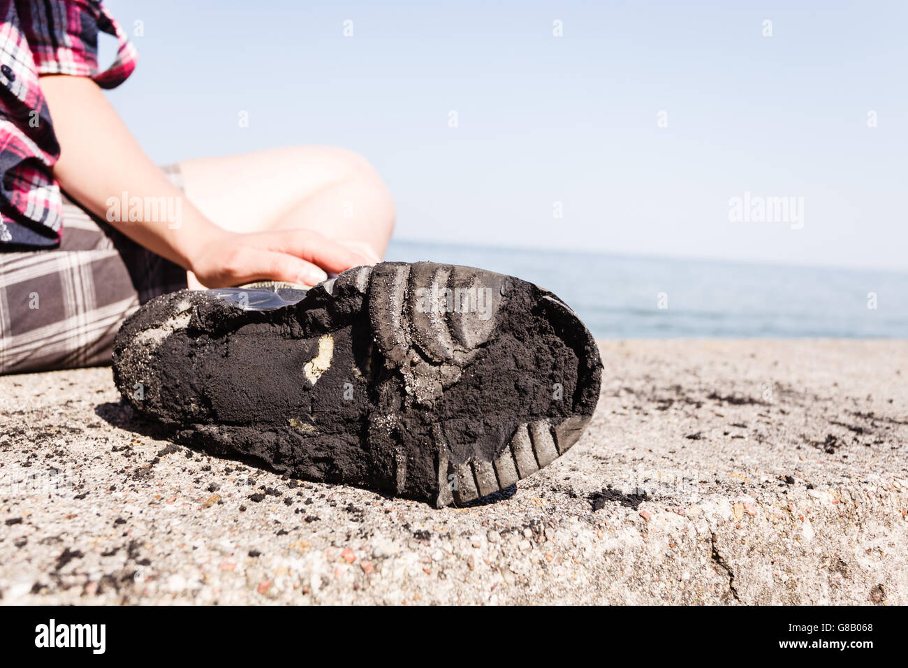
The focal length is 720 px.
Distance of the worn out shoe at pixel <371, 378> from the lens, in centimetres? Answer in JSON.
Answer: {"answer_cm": 41.0}
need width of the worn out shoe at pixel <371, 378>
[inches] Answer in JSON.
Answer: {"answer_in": 4.8}
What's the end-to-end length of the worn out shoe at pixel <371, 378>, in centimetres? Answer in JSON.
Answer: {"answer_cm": 27.0}
